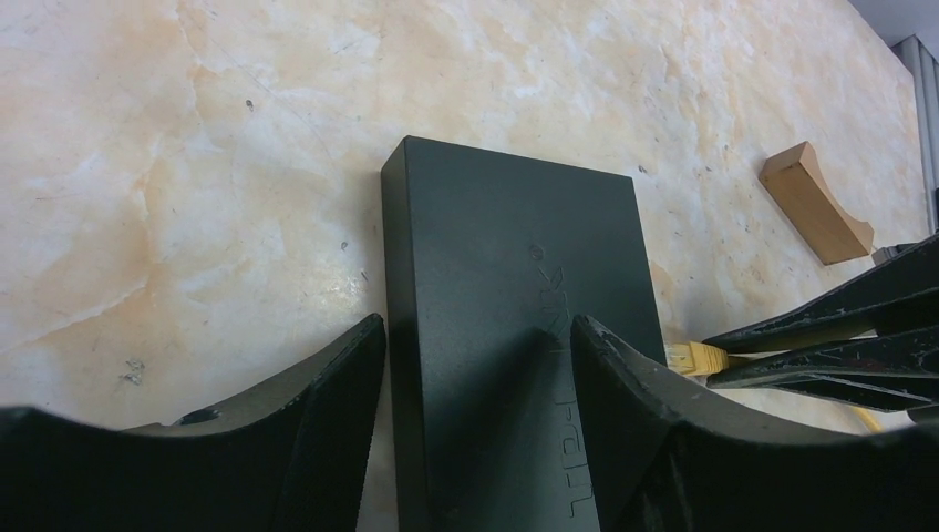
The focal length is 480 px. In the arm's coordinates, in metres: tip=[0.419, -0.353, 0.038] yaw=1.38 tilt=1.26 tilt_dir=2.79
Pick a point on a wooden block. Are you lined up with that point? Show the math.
Wooden block: at (836, 233)
Going straight down, the gripper lands at: (477, 328)
Offset right in the image ≈ 0.248 m
Offset up in the image ≈ 0.085 m
Image right, in the arm's axes = (cos(yaw), sin(yaw)) = (cos(1.38), sin(1.38)) = (0.190, 0.982)
Image up, in the arm's axes = (-sin(yaw), cos(yaw)) = (-0.982, 0.190)
Move = offset right · image right + offset up · image up = 0.248 · (0.190, 0.982) + 0.085 · (-0.982, 0.190) = (-0.036, 0.260) m
New position = tip + move = (0.419, -0.353) + (-0.036, 0.260) = (0.383, -0.093) m
Distance to move = √((-0.036)² + 0.260²) = 0.262 m
Lined up (within 0.02 m)? 0.262 ≥ 0.02, so no
